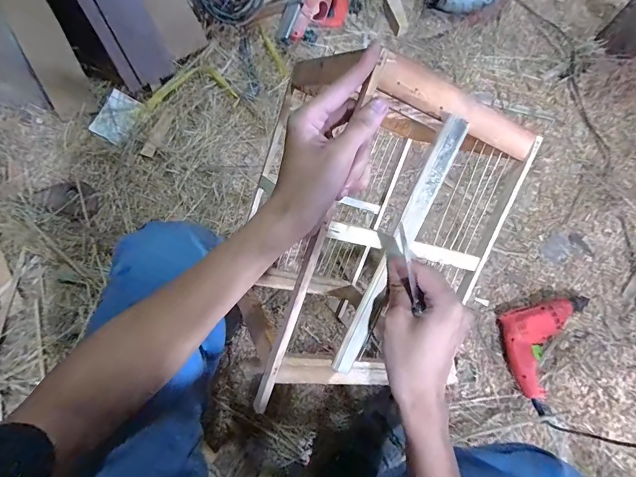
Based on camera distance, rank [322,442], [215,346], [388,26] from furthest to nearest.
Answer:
[388,26] > [322,442] > [215,346]

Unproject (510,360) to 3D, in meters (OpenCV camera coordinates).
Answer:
(0.418, 0.265, 0.790)

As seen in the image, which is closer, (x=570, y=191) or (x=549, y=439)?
(x=549, y=439)

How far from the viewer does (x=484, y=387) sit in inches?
30.77

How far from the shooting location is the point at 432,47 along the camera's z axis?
41.03 inches

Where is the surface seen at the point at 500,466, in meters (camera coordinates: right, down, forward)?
(0.172, 0.215, 0.344)

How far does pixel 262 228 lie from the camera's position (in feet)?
0.921

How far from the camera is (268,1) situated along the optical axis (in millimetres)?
1049

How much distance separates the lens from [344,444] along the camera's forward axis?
2.430ft

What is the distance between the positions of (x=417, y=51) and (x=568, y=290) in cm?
74.9

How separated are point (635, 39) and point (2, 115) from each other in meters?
1.647

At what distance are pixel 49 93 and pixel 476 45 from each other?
3.864 feet

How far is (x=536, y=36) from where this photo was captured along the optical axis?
105.0 centimetres

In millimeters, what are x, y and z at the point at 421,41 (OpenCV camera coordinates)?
(297, -567, 1043)

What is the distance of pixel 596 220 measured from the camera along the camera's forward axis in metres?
0.906

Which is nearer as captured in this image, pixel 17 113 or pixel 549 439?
pixel 549 439

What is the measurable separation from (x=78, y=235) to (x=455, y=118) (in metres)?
0.895

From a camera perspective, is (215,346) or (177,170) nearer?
(215,346)

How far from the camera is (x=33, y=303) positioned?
2.680 feet

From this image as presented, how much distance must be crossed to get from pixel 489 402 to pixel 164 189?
2.938ft

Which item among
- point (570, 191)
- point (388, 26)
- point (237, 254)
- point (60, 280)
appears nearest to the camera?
point (237, 254)

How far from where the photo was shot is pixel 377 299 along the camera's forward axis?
35.0 cm

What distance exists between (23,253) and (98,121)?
1.255ft
